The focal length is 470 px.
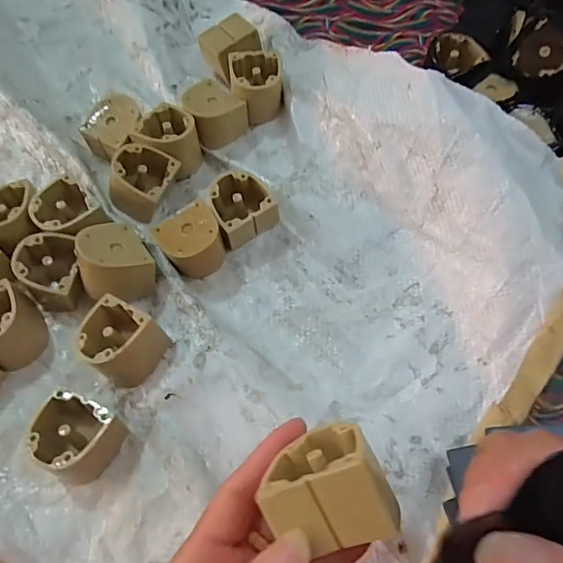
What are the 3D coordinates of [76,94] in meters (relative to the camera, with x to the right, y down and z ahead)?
(-0.205, -0.187, 0.474)

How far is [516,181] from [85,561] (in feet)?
1.226

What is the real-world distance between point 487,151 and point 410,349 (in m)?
0.150

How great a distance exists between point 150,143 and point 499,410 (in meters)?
0.331

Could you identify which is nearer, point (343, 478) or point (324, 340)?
point (343, 478)

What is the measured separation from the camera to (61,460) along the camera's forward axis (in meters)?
0.280

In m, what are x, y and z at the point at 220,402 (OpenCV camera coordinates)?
(-0.041, 0.082, 0.320)

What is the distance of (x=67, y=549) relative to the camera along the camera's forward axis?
296 mm

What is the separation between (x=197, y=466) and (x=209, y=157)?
0.866ft

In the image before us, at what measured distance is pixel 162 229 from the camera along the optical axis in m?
0.358

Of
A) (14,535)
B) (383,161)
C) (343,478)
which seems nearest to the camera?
(343,478)

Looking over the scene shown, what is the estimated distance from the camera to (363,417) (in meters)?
0.325

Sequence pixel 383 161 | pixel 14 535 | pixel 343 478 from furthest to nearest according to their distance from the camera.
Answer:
pixel 383 161 → pixel 14 535 → pixel 343 478

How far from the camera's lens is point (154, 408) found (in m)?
0.322

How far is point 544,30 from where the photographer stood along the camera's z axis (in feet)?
1.255

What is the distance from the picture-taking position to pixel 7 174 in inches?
17.03

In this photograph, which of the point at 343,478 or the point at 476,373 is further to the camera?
the point at 476,373

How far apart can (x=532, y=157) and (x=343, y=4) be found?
0.306 metres

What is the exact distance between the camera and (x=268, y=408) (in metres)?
0.315

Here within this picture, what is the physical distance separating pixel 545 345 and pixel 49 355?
0.346 m

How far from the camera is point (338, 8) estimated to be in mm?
520

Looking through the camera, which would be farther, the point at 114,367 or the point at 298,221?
the point at 298,221

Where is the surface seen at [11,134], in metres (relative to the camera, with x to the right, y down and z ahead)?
(-0.248, -0.135, 0.435)
